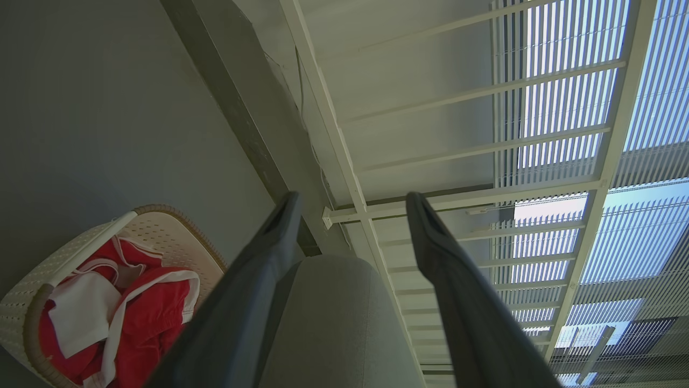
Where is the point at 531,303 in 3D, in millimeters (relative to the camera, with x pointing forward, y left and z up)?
(1314, -959, -602)

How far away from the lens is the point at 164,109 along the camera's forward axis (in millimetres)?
546

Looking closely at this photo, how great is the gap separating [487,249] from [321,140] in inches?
34.79

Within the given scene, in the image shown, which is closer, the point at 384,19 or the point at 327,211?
the point at 384,19

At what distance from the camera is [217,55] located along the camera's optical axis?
0.633m

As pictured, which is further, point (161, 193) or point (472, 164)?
point (472, 164)

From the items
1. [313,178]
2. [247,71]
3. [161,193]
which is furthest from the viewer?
[313,178]

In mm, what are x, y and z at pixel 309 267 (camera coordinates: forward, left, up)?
(761, 98, -235)

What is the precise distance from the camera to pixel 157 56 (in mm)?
547

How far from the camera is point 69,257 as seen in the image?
25.8 centimetres

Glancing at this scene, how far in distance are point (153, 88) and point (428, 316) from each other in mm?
1580

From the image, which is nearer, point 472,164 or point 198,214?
point 198,214

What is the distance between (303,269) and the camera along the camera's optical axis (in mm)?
762

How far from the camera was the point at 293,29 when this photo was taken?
70.0 cm

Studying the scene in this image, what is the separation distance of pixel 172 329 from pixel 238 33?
73.4 centimetres

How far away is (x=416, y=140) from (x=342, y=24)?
50.7 cm

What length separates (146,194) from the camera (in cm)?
47.9

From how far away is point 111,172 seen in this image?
427 millimetres

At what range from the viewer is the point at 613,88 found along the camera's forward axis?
72.5 cm

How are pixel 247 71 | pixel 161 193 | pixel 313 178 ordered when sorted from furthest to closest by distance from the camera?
pixel 313 178
pixel 247 71
pixel 161 193

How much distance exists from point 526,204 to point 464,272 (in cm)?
118.6

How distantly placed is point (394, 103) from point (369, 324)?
777 mm

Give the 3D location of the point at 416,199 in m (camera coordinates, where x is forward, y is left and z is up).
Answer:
(0.090, -0.025, -0.005)
